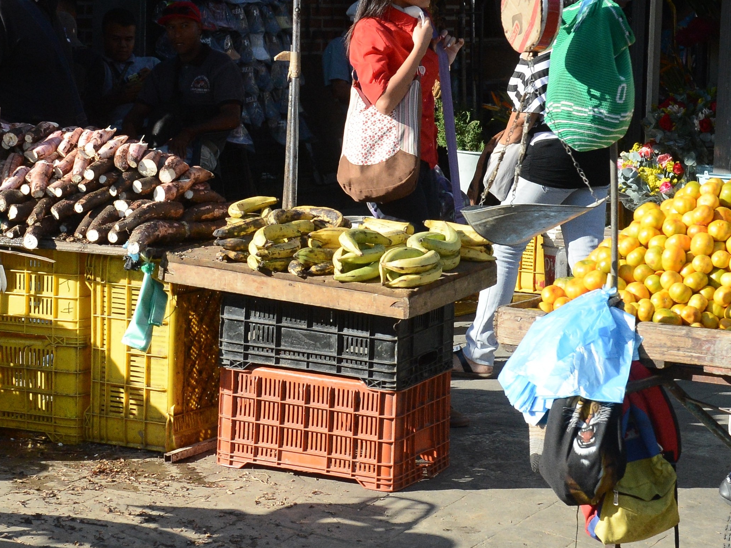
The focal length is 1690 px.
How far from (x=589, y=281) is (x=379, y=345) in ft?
3.47

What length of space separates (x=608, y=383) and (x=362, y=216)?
296 centimetres

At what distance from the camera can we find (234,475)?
6.27 metres

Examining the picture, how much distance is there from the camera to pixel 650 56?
10.0 metres

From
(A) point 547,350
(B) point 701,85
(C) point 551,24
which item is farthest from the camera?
(B) point 701,85

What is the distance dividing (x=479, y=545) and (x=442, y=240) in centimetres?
115

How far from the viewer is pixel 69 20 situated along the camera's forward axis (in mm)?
10914

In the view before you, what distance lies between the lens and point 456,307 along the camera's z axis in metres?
9.30

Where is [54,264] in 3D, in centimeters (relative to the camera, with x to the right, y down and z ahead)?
(-120, -4, 645)

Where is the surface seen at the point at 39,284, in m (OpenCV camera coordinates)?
(-1.26, 0.04, 6.49)

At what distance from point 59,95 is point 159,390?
62.2 inches

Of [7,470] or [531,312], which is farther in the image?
[7,470]

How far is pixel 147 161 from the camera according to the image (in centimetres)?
643

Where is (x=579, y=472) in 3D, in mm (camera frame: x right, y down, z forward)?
(571, 530, 4606)

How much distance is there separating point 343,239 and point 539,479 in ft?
3.92

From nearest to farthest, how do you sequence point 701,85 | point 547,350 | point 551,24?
point 547,350 < point 551,24 < point 701,85

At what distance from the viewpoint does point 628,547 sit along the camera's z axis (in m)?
5.79

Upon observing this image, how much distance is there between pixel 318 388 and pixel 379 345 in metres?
0.32

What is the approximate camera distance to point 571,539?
19.0ft

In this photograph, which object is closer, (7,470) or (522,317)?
(522,317)

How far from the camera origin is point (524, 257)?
870 cm

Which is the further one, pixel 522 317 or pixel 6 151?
pixel 6 151

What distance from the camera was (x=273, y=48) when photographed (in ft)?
42.7
